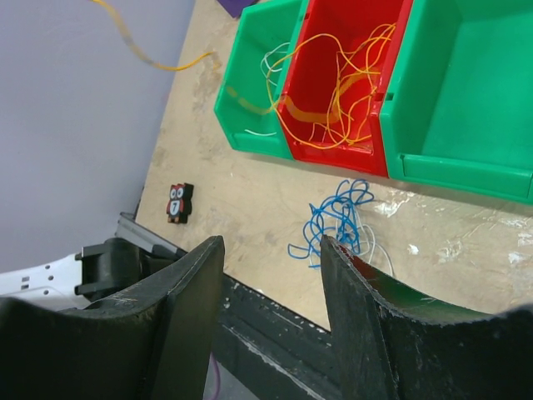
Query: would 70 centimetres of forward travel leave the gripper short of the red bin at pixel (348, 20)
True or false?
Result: False
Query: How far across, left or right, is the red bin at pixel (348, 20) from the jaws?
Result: My estimate is 8.5 centimetres right.
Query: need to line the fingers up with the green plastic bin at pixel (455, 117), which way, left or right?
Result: Going by the photo, right.
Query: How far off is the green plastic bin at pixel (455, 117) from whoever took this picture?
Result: The camera is 29.5 centimetres from the green plastic bin at pixel (455, 117).
